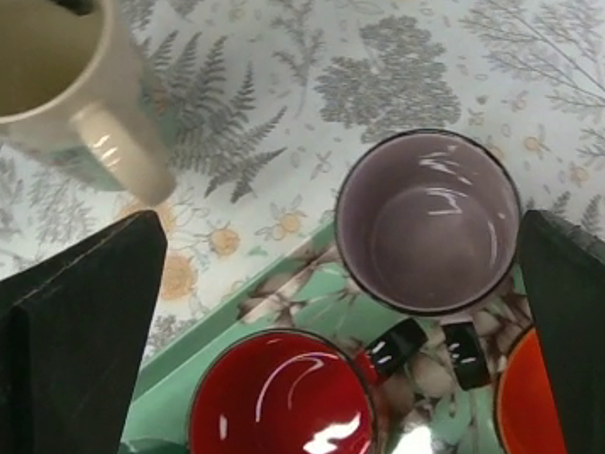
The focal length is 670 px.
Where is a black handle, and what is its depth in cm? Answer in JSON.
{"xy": [463, 341], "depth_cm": 30.2}
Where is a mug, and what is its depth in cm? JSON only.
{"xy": [60, 104], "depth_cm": 29.1}
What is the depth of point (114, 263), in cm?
12.0
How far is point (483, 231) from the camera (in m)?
0.363
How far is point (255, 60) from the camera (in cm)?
45.6
